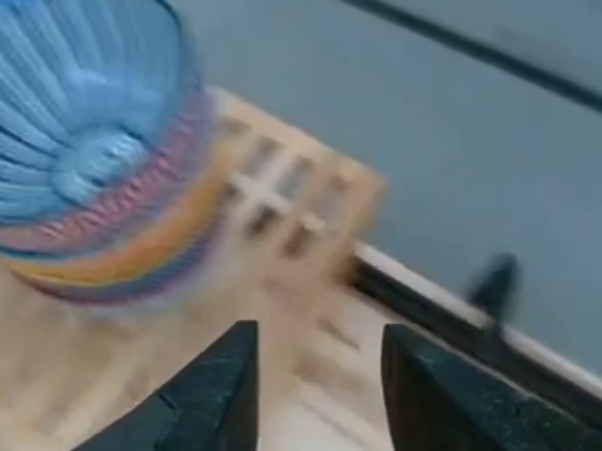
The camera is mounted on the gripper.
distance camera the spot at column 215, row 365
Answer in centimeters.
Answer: 8.5 centimeters.
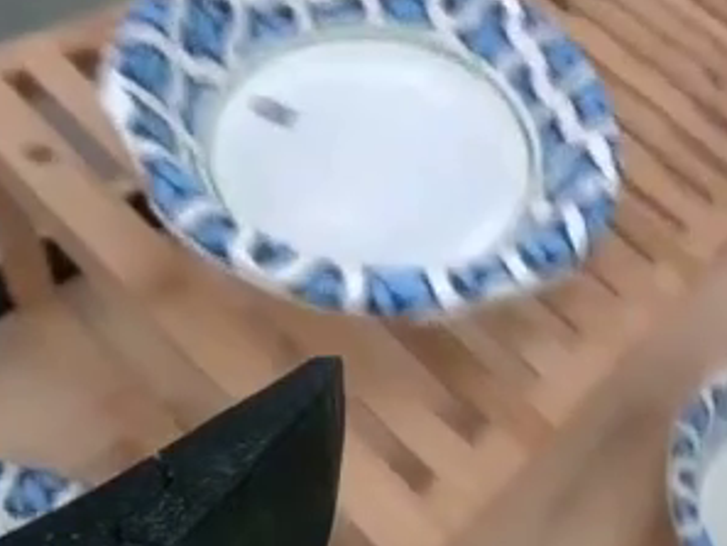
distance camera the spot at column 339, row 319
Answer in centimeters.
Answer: 27.9 centimeters.
